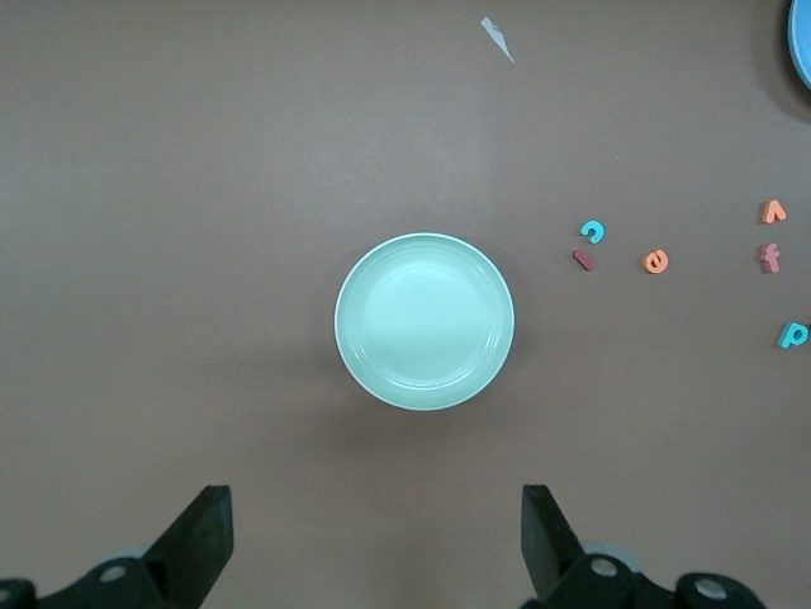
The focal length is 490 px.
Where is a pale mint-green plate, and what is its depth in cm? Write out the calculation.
Position in the image: (423, 310)
Edges: (335, 322), (513, 322)
Apparent span = 513 − 335 = 178 px
True span ≈ 19.6 cm
Depth = focal length × true span ÷ apparent span = 490 × 19.6 ÷ 178 = 54.0 cm
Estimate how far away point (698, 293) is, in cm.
56.7
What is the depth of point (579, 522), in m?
0.603
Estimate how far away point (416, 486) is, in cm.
59.2
